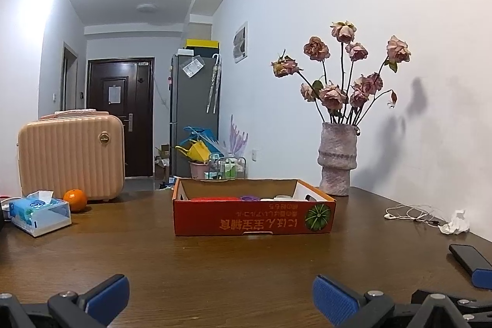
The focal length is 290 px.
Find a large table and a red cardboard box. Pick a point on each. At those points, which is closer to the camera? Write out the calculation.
Large table: pixel (224, 268), depth ≈ 42.6 cm
Red cardboard box: pixel (252, 220), depth ≈ 54.3 cm
Compare the depths: 42.6 < 54.3
Answer: large table
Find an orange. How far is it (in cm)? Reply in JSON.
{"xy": [75, 200], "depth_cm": 63.7}
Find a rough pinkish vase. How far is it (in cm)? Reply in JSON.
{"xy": [336, 158], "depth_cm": 86.4}
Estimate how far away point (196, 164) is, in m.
2.976
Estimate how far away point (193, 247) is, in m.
0.492
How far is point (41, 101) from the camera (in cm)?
240.3
